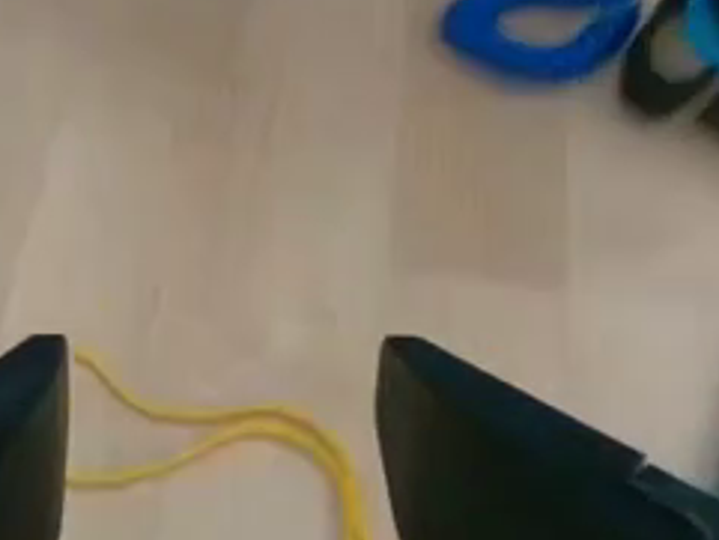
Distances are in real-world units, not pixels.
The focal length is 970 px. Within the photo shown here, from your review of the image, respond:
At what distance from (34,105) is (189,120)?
0.04 m

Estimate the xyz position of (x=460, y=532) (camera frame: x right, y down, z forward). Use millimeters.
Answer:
(8, 23, 90)

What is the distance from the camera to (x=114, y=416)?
9.02 inches

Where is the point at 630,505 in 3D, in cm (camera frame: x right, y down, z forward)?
(1.8, 1.6, 7.5)

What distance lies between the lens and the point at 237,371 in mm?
241

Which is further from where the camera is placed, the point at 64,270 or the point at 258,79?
the point at 258,79

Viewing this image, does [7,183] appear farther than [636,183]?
No

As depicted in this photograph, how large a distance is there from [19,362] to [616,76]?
9.85 inches

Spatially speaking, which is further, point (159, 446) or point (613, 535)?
point (159, 446)

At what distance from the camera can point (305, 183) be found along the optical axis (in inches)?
10.61

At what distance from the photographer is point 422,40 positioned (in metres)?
0.30

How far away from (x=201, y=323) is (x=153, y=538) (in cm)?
5.4

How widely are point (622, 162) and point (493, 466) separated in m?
0.22

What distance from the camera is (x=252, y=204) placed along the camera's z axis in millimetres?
263

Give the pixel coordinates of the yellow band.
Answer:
(198, 449)

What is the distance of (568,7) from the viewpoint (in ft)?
1.03

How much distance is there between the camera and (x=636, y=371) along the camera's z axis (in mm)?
265

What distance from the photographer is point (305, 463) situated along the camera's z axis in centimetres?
23.5
